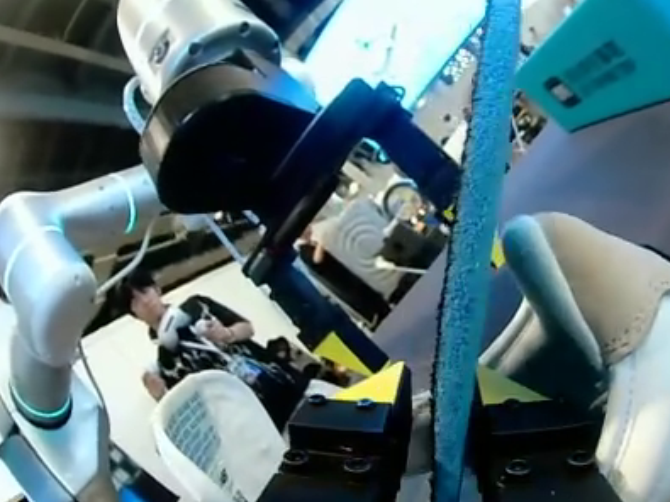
Has pixel (316, 270) got more than 5.7 meters of space between it and the camera? Write 1 for yes and 0 for no. Answer: 0
Has pixel (290, 214) got more than 0.4 meters of space between it and the camera? Write 1 for yes and 0 for no. Answer: 0
Has pixel (290, 34) got more than 4 meters of space between it and the camera? Write 1 for yes and 0 for no. Answer: 1
Has pixel (401, 214) got more than 5 meters of space between it and the camera? Write 1 for yes and 0 for no. Answer: 0
Has pixel (299, 389) got more than 2 meters of space between it and the camera? Write 1 for yes and 0 for no. Answer: 0
Has pixel (177, 292) got more than 9 meters of space between it and the camera? Write 1 for yes and 0 for no. Answer: 0
Less than 7 meters from the camera: is that where pixel (304, 362) is? Write 1 for yes and 0 for no. Answer: 1
